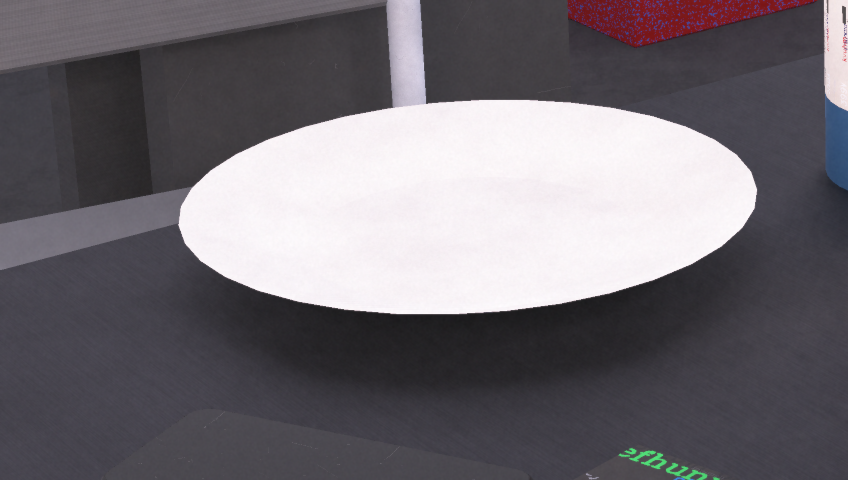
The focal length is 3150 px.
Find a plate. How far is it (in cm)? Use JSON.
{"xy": [467, 207], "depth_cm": 147.9}
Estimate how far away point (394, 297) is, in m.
1.38
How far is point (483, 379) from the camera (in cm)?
130.9
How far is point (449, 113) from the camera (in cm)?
155.1
